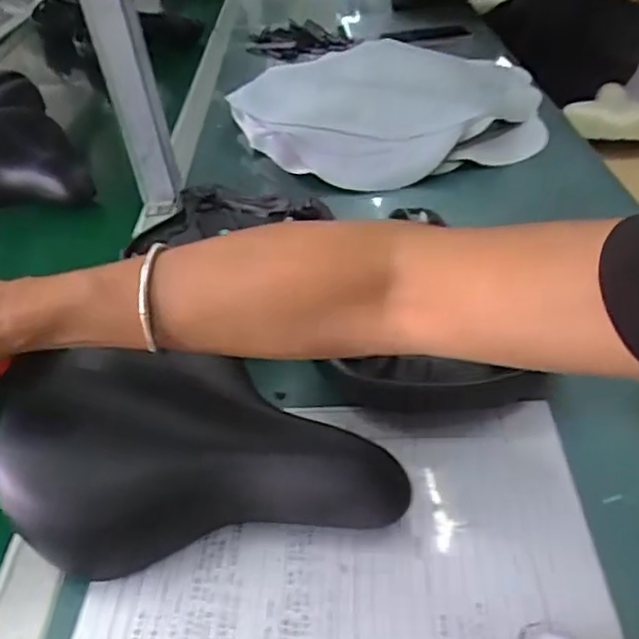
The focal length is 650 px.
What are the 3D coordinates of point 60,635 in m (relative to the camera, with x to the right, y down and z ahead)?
(-0.145, 0.177, 0.361)

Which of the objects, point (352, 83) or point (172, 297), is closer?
point (172, 297)

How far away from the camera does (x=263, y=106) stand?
2.878ft

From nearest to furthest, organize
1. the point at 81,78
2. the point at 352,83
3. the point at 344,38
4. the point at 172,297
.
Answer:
the point at 172,297 < the point at 352,83 < the point at 344,38 < the point at 81,78

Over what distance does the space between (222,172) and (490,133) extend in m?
0.376

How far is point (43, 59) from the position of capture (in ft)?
5.091

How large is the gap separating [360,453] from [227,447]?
80mm

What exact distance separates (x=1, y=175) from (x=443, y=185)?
0.528 meters

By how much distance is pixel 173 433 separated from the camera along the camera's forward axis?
0.394 meters

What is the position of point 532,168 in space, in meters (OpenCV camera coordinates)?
(0.263, -0.186, 0.796)

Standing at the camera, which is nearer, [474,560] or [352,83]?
[474,560]

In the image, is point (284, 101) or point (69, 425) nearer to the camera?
point (69, 425)

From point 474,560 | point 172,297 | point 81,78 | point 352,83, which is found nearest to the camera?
point 172,297

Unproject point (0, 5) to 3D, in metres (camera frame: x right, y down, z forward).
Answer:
(-1.015, -1.000, 2.055)

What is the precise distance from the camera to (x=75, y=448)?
38.1 cm

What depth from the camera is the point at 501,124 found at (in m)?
0.804

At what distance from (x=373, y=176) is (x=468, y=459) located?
0.406 meters

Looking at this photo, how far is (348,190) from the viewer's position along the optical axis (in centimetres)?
74.9

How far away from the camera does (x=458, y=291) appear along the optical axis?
29.4cm

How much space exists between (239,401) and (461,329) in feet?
0.565

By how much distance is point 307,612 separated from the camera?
1.183ft

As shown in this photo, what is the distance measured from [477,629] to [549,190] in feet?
1.966

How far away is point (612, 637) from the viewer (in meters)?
0.330
